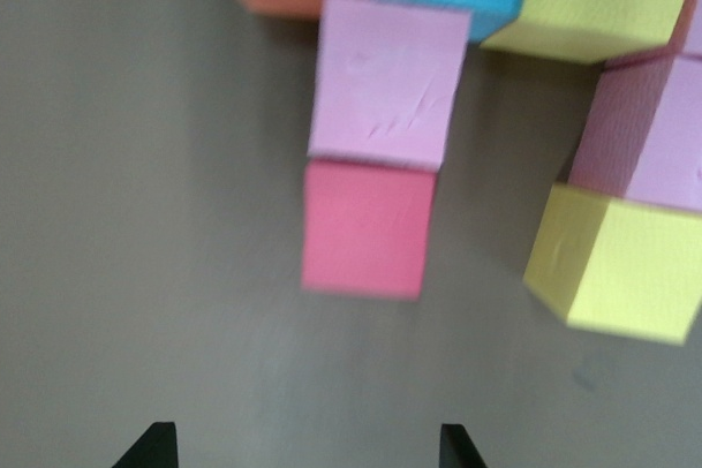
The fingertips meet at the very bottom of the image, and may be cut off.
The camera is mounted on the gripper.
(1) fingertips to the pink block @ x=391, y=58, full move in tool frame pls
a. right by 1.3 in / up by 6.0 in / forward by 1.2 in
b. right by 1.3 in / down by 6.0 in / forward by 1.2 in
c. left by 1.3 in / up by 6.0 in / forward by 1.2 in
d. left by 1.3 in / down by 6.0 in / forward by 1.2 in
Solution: a. right by 1.3 in / up by 6.0 in / forward by 1.2 in
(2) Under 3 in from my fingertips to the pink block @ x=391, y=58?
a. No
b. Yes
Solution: a. No
